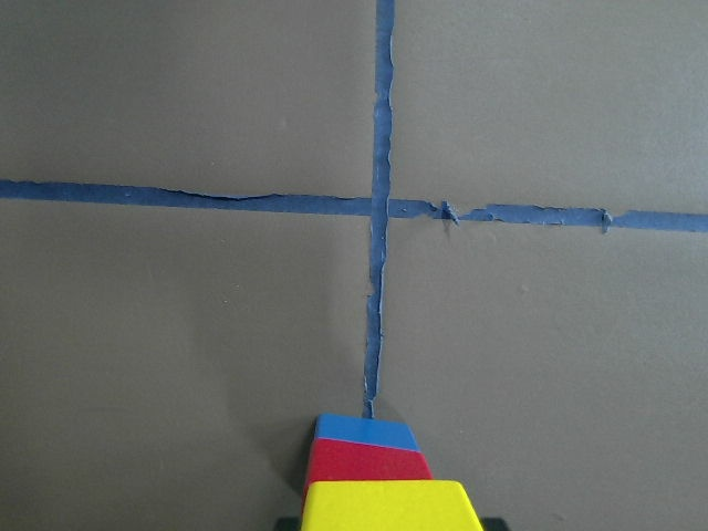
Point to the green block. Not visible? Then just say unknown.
unknown
How far does the red block at [368, 459] lie from the point of view of this shot? Not visible? Then just say unknown.
Approx. 22.3cm.
Point to the yellow block, then give the depth in cm. Not visible? Then just say unknown.
[387, 506], 15.5cm
